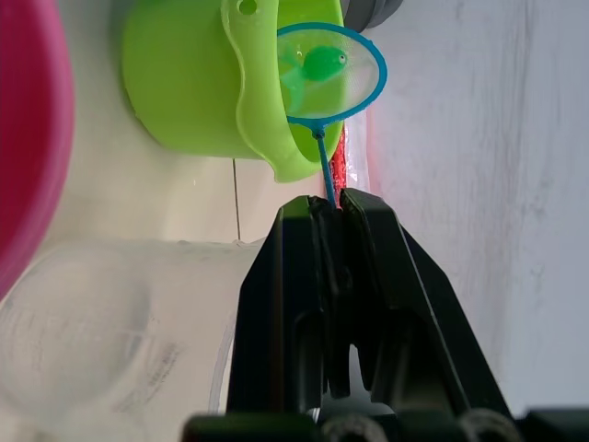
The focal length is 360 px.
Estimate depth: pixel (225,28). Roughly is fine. ~139 millimeters
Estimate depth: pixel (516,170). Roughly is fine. ~608 millimeters
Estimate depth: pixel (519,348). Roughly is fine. ~660 millimeters
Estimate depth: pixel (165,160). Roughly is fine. ~223 millimeters
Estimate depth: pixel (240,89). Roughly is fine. ~149 millimeters
